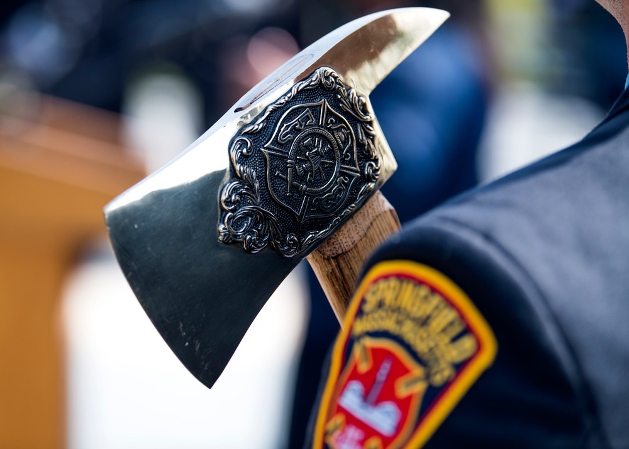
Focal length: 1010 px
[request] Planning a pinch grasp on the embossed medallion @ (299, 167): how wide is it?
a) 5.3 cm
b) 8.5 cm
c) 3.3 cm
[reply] b)
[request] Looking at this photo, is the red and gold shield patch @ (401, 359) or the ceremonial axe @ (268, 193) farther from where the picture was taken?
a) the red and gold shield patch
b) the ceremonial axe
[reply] b)
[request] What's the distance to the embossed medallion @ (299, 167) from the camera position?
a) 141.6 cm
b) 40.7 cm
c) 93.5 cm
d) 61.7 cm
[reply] d)
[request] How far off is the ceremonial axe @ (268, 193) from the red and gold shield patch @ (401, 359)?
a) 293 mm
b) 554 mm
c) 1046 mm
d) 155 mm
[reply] d)
